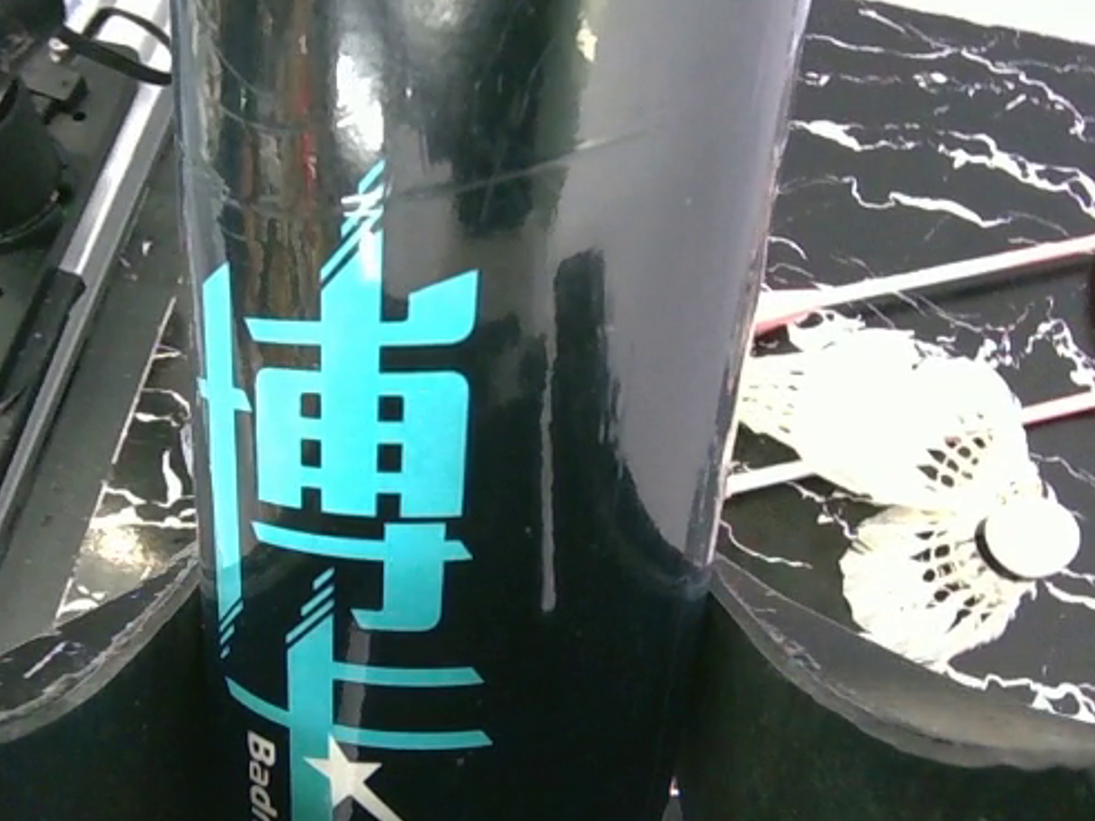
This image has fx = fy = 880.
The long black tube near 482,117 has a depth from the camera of 67 mm.
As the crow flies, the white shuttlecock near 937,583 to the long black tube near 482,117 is 318 mm.
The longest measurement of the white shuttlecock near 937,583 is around 77 mm.
